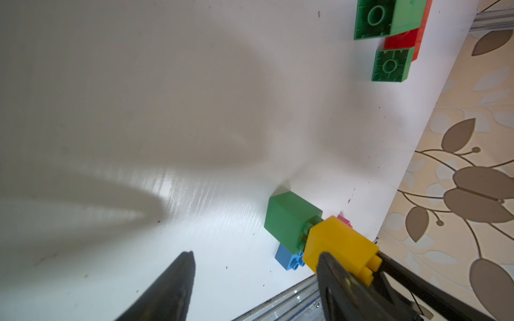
Question: Lateral offset direction of the small green brick at 384,18 relative to the TCP: left or right?
Answer: right

Question: Lateral offset direction of the yellow brick at 332,237 relative to the TCP: left or right?
Answer: right

Question: How much approach distance remains between the fingertips and the yellow brick at 332,237?
Answer: 3.2 cm

Question: My camera shows the small green brick at 384,18; should I move up or down in this frame to point straight at it?
Answer: up

